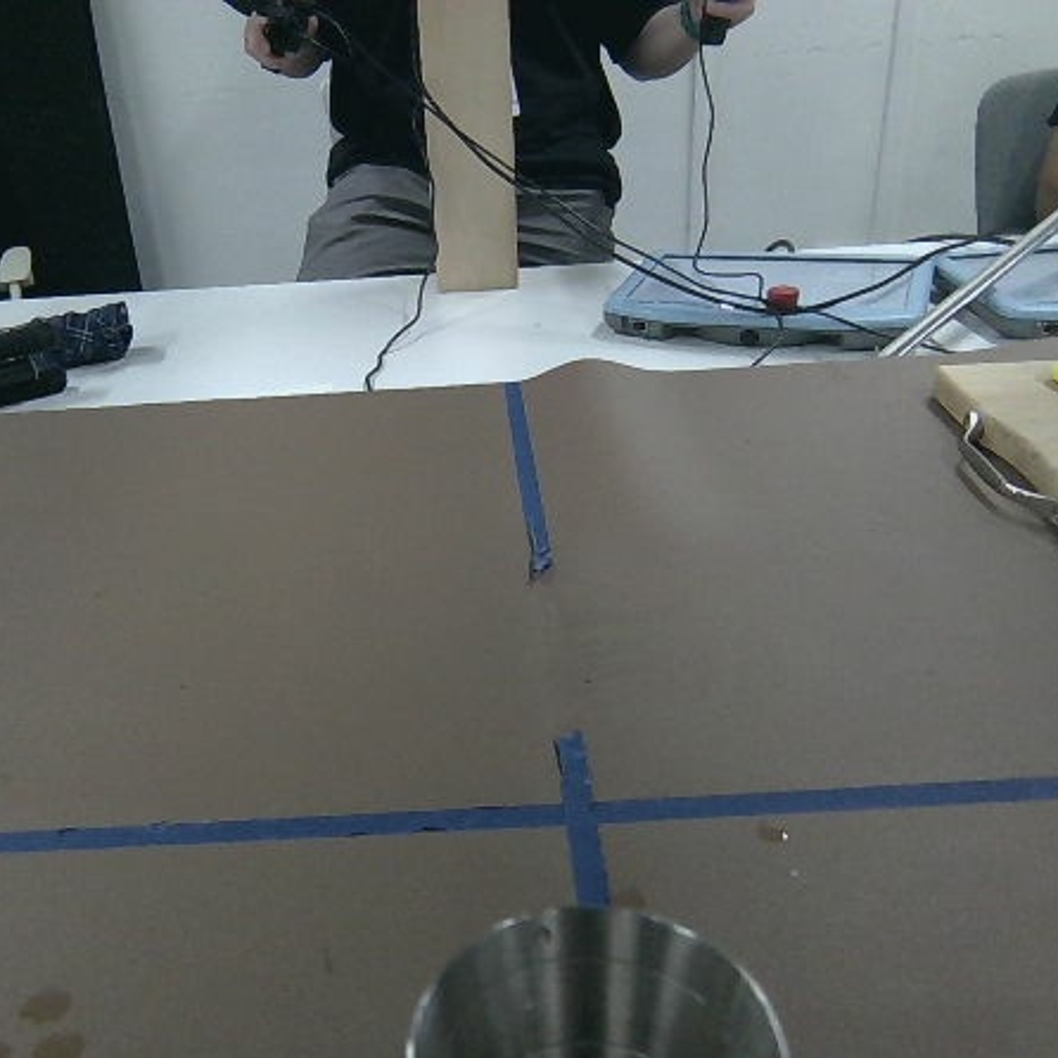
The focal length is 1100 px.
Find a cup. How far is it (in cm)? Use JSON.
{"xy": [584, 1021], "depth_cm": 16.6}
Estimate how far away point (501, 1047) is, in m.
0.16
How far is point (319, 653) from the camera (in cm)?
44.0
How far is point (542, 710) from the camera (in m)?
0.40
